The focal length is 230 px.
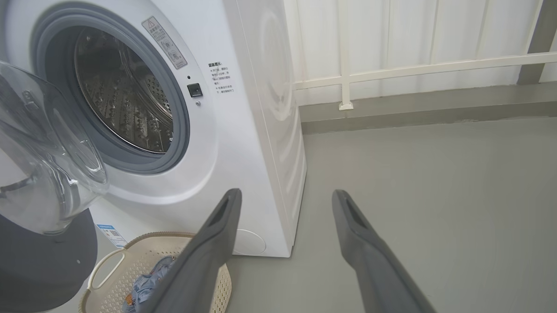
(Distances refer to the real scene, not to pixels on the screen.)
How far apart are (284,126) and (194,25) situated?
31.1 centimetres

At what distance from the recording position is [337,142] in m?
1.118

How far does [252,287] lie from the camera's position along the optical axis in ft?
1.824

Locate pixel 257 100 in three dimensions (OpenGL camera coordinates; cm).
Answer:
(-3.7, 9.8, -41.6)

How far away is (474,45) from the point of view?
1052 mm

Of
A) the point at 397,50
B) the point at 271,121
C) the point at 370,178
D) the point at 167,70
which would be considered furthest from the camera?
the point at 397,50

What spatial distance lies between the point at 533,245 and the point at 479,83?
3.333ft

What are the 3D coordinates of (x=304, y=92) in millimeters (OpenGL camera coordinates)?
(150, 369, -1366)

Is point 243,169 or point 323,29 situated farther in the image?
point 323,29

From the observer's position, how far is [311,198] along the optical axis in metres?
0.804

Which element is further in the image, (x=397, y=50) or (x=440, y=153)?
(x=397, y=50)

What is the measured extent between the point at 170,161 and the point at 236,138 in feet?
0.608

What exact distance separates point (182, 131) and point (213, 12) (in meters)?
0.220

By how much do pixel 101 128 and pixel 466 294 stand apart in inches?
36.54

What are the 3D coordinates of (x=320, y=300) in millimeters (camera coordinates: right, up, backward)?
(95, -330, -497)

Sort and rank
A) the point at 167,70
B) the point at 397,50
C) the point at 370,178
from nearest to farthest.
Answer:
1. the point at 167,70
2. the point at 370,178
3. the point at 397,50

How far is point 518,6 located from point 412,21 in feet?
1.393

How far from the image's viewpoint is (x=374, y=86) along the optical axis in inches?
52.22

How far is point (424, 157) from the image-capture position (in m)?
0.884

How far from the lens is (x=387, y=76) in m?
1.176

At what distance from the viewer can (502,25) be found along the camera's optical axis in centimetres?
99.4

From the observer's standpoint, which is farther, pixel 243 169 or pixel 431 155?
pixel 431 155

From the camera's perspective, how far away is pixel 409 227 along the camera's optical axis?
0.622 m
